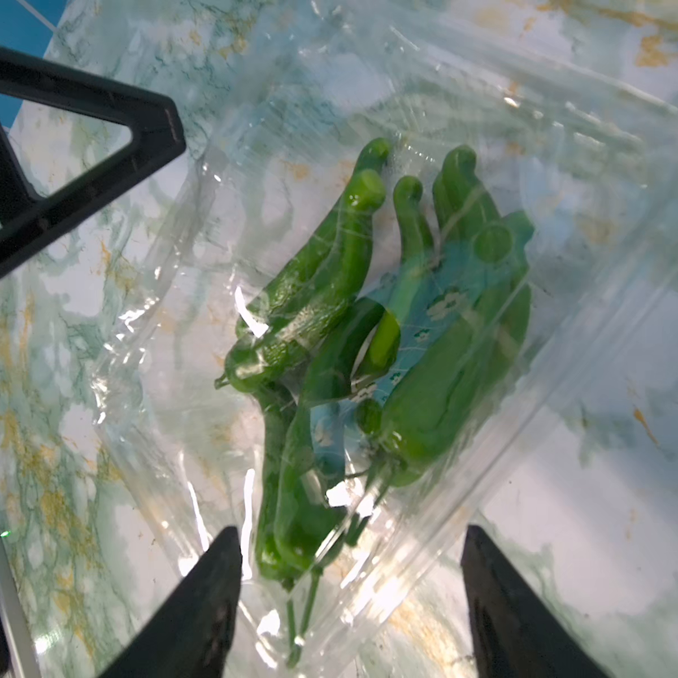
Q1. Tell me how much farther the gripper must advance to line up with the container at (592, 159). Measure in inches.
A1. 3.4 inches

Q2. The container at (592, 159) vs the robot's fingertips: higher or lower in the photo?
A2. higher

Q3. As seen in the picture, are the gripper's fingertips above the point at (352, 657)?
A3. yes

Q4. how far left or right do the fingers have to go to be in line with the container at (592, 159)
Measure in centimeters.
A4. right by 8.9 centimeters

